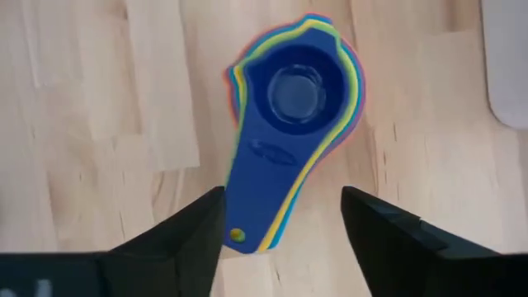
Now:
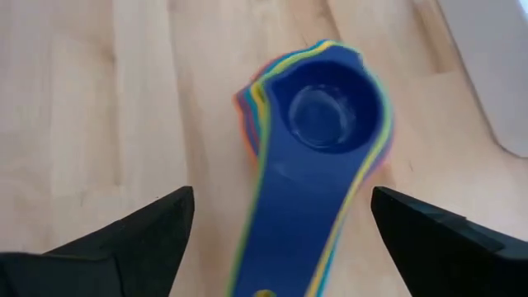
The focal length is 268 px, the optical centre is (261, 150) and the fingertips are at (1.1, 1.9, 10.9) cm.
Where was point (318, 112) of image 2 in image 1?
[295, 89]
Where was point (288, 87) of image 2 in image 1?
[266, 69]
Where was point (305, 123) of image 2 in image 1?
[281, 100]
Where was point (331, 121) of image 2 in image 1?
[306, 98]
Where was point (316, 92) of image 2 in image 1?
[294, 71]
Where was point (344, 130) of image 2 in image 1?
[315, 107]
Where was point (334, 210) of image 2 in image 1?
[290, 181]
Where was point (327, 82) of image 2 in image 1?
[304, 62]
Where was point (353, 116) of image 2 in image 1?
[324, 96]
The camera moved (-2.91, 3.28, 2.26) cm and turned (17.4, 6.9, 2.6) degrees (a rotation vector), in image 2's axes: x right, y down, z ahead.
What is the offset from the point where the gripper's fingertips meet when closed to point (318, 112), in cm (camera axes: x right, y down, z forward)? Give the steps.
Same point in image 1: (295, 89)
Lens distortion: small
Corrected for the turn = (295, 89) rotated by (-17.4, -6.9, -2.6) degrees = (261, 171)
Shift in y = 171 - 112 = 59 px
Pixels from centre = 171 - 150 = 21 px
Depth = (focal length × move down - pixels from centre × move ahead) / shift = (268 × 3.28 - 21 × 2.26) / 59 = (879.04 - 47.46) / 59 = 831.58 / 59 = 14.1 cm
Right of the camera = (x - centre x) × depth / focal length = (318 - 261) × 14.1 / 268 = 3.0 cm
Down from the camera = (y - centre y) × depth / focal length = (112 - 150) × 14.1 / 268 = -2.0 cm
Offset = (right, down, depth) - fingertips = (3.0, -2.0, 14.1) - (1.1, 1.9, 10.9) = (1.9, -3.9, 3.2) cm
If I closed now, would that point be between the fingertips? no
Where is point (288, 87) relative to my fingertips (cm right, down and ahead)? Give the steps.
Same point in image 1: (266, 69)
Lens distortion: small
Corrected for the turn = (266, 69) rotated by (-17.4, -6.9, -2.6) degrees = (232, 153)
Shift in y = 153 - 87 = 66 px
Pixels from centre = 153 - 150 = 3 px
Depth = (focal length × move down - pixels from centre × move ahead) / shift = (268 × 3.28 - 3 × 2.26) / 66 = (879.04 - 6.78) / 66 = 872.26 / 66 = 13.2 cm
Right of the camera = (x - centre x) × depth / focal length = (288 - 261) × 13.2 / 268 = 1.3 cm
Down from the camera = (y - centre y) × depth / focal length = (87 - 150) × 13.2 / 268 = -3.1 cm
Offset = (right, down, depth) - fingertips = (1.3, -3.1, 13.2) - (1.1, 1.9, 10.9) = (0.2, -5.0, 2.3) cm
If I closed now, would that point be between the fingertips? no
